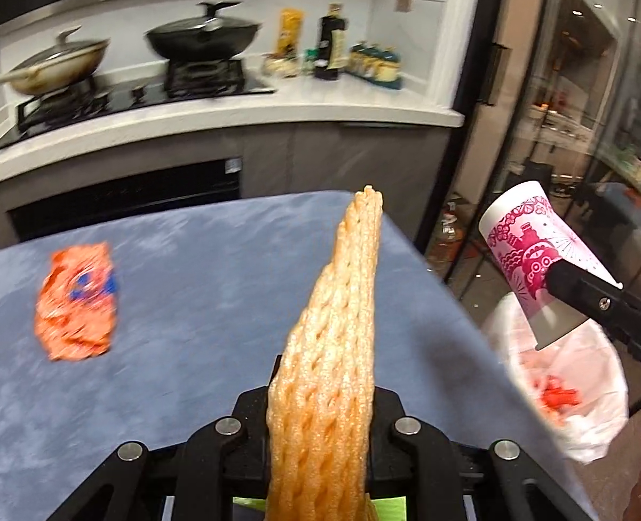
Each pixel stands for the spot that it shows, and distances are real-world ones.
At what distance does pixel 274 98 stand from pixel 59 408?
2.327 feet

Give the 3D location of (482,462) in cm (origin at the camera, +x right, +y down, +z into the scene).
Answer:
(4.0, 4.9, 6.2)

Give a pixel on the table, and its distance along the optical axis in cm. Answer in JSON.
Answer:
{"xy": [49, 412], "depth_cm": 18.8}

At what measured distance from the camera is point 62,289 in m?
0.27

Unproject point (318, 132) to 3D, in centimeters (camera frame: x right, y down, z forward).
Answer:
(-0.3, -30.4, 73.8)

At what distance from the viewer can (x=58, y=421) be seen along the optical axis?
18.6 cm

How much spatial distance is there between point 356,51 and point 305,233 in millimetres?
968

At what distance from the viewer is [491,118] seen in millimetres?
875

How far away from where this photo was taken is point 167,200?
68.2cm

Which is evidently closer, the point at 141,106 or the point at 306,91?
the point at 141,106

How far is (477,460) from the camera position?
0.06 meters

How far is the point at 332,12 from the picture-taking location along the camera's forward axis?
81.6 centimetres

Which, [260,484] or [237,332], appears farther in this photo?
[237,332]

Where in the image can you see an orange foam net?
(338,359)

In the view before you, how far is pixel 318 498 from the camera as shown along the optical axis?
0.06 m

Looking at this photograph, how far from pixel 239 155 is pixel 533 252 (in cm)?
66.7

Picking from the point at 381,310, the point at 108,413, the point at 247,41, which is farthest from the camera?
the point at 247,41

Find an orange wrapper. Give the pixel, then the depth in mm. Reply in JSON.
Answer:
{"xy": [76, 316], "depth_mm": 245}

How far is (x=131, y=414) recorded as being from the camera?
0.693ft

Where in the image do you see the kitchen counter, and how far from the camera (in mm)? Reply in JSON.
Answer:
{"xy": [263, 113], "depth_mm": 643}

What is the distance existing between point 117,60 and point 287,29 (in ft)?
2.00
